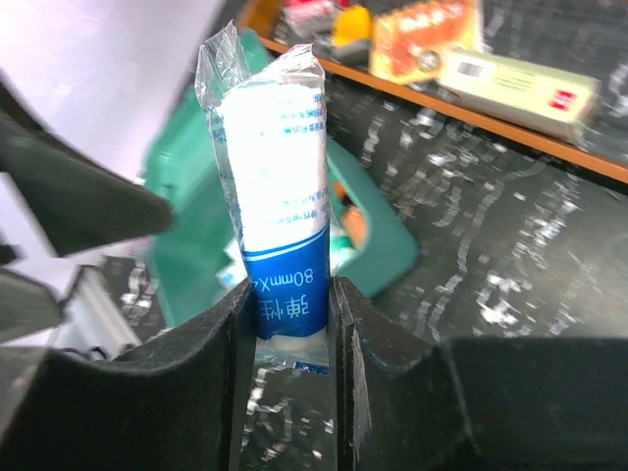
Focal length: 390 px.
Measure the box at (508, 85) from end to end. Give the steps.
Actual size ≈ 12.4 cm
Edge pixels: (445, 64), (593, 114)
Size in the image = √((593 − 445)² + (114 − 64)²) = 156 px
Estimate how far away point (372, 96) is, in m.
0.42
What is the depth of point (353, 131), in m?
0.43
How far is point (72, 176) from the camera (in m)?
0.18
